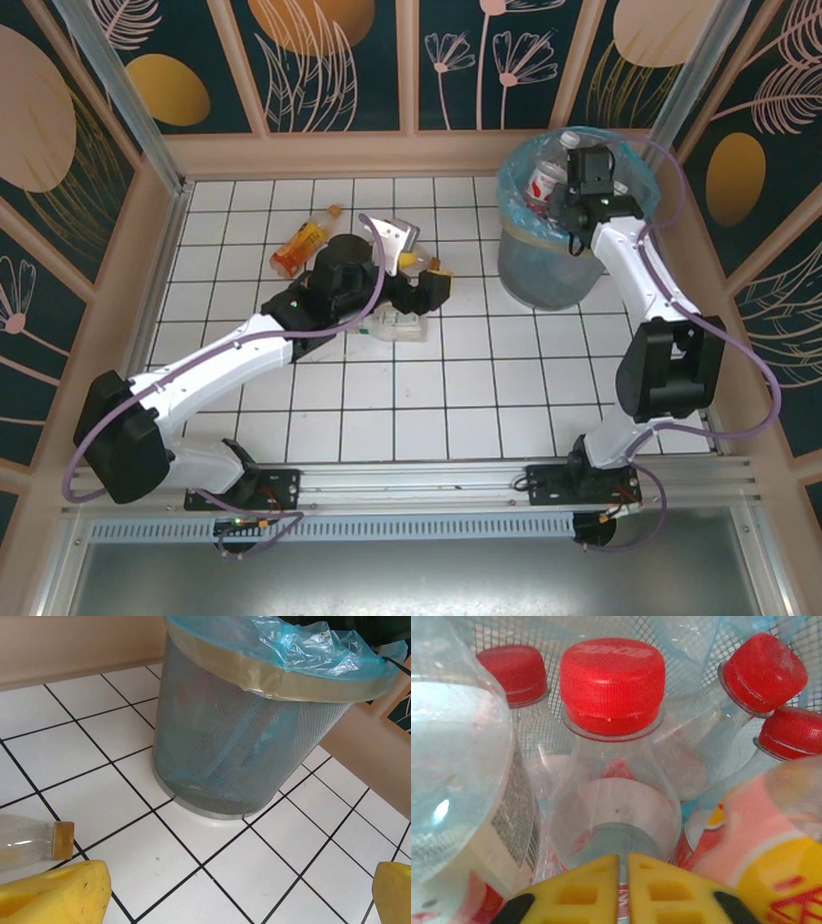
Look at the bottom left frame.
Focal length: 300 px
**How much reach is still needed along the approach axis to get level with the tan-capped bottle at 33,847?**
15.7 centimeters

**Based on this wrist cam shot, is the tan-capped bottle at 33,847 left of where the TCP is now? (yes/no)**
yes

